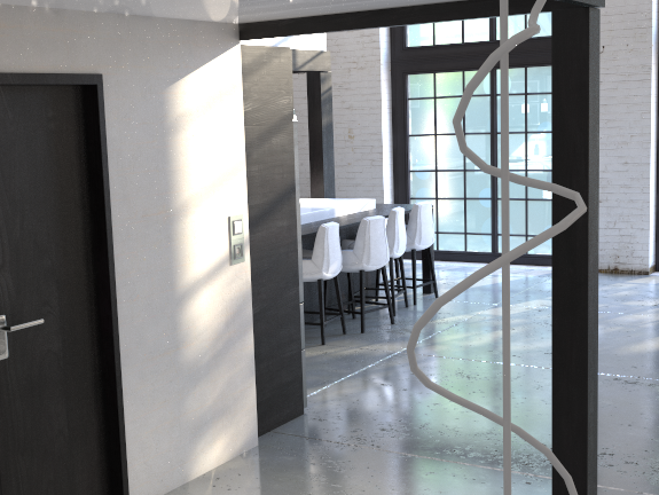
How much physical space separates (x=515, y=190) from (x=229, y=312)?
692 centimetres

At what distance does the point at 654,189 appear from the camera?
1079 centimetres

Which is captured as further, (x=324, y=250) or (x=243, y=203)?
(x=324, y=250)

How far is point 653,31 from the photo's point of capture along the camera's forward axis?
1046 cm

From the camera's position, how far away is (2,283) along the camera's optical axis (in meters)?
4.04

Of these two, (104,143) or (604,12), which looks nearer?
(104,143)

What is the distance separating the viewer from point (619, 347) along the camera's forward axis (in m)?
7.64

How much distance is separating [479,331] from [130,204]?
4.35 meters

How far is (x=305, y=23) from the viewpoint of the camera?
5.09 meters

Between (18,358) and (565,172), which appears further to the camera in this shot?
(565,172)

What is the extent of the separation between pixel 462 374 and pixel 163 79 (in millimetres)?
3250

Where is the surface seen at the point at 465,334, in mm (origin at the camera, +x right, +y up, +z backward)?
(1088, -694, -8227)

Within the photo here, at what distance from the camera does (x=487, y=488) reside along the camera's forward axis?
4.90 m

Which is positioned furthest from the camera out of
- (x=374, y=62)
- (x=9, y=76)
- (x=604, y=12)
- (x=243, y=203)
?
(x=374, y=62)

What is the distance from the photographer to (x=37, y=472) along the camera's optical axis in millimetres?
4235

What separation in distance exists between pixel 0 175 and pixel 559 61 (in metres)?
2.36

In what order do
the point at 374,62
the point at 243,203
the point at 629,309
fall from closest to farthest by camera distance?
1. the point at 243,203
2. the point at 629,309
3. the point at 374,62

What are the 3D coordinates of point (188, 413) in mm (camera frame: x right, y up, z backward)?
(-706, -829, -5040)

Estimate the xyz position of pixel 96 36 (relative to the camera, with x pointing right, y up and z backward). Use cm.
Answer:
(-101, 92, -437)

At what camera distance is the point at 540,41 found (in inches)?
442

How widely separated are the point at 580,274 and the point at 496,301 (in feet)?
16.8

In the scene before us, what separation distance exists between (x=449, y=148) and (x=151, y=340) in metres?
7.71

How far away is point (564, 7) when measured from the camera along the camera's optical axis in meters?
4.45
